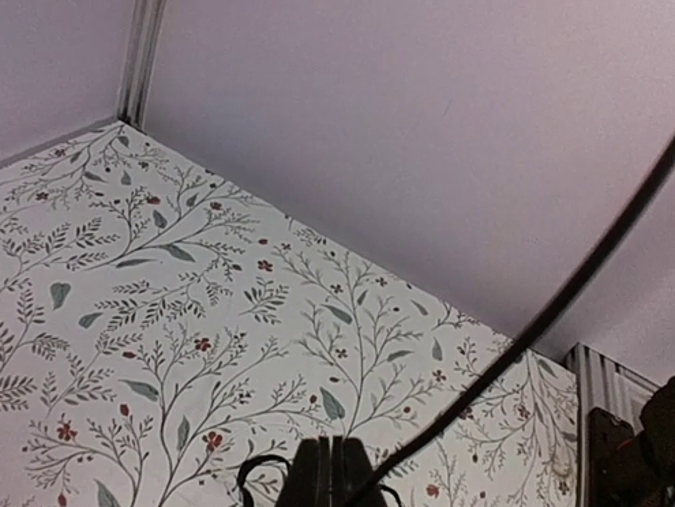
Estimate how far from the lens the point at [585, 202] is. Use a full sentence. The z-distance from the camera to the point at [585, 202] is 19.1 inches.
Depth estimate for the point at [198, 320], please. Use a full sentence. Measured from the camera, the point at [198, 320] is 15.5 inches away.
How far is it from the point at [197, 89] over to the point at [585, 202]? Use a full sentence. The point at [585, 202] lies at a distance from the point at [197, 89] of about 20.6 inches.
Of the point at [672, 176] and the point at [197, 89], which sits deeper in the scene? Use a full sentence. Of the two, the point at [672, 176] and the point at [197, 89], the farther is the point at [197, 89].
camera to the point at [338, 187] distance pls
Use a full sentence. The distance between the lens and the point at [338, 187] is 23.3 inches.
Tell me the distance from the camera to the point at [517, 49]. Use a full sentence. The estimated depth of the point at [517, 49] from the camera is 17.1 inches.
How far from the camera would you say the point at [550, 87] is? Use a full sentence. The range from the camera to the point at [550, 87] is 17.4 inches.
